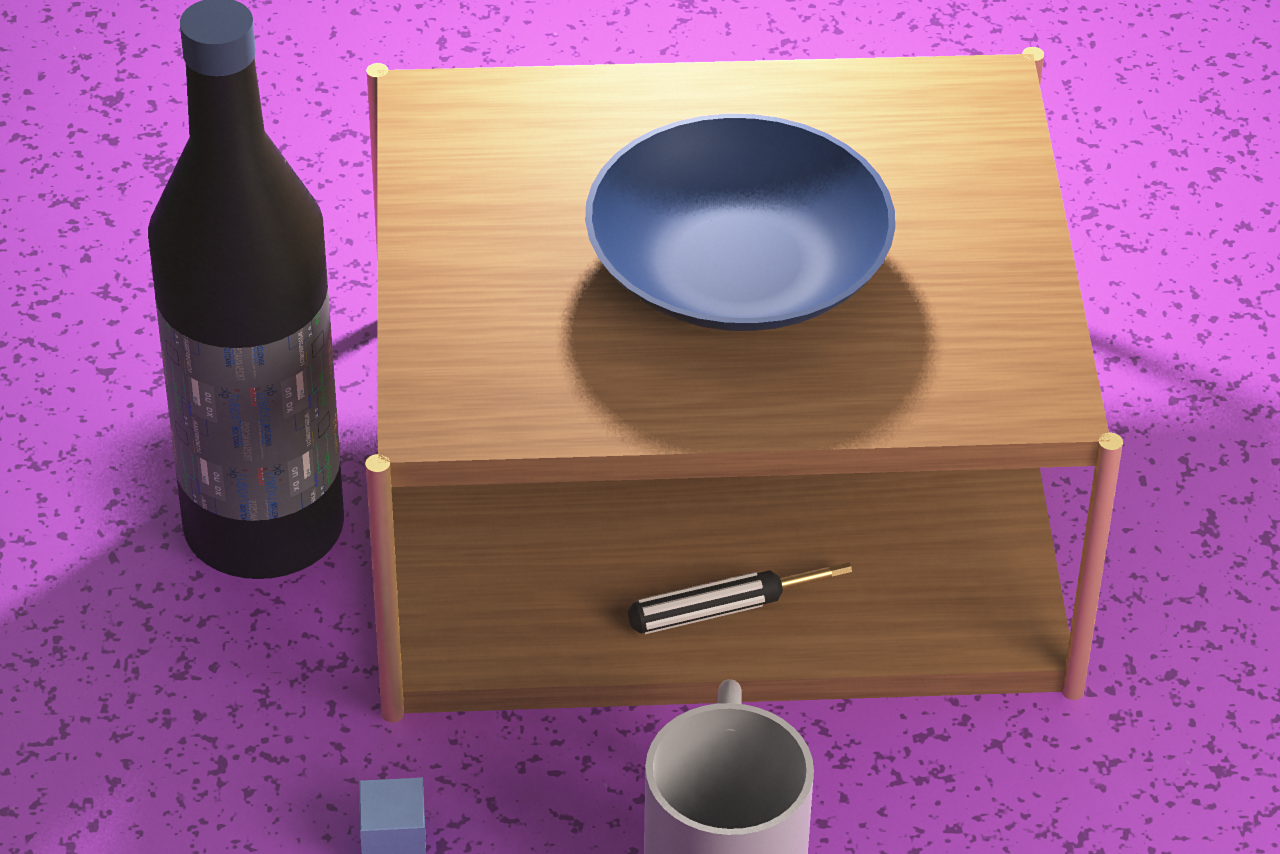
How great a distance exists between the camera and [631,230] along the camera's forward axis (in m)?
1.57

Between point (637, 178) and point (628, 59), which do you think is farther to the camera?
point (628, 59)

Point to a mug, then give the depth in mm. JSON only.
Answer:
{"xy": [728, 782], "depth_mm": 1523}

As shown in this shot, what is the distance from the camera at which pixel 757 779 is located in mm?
1517

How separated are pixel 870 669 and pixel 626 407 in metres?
0.19

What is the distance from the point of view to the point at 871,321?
1.55 m

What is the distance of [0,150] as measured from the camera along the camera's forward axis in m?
1.86

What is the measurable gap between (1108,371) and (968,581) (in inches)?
6.80

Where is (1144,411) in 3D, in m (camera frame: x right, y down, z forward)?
(0.245, -0.008, 1.740)

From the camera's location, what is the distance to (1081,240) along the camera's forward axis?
1.82m

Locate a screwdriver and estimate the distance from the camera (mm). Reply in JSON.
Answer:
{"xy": [719, 598], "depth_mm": 1614}

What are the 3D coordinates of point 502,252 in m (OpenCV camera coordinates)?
(-0.061, -0.077, 1.575)

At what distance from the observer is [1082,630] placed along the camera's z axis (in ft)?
5.17

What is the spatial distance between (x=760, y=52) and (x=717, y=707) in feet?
1.78

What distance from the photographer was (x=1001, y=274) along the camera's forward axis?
156.9 centimetres

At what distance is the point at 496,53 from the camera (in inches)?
75.71

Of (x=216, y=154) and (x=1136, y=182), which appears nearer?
(x=216, y=154)

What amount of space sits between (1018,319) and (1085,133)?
1.173 feet

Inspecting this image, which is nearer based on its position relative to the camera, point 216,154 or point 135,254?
point 216,154
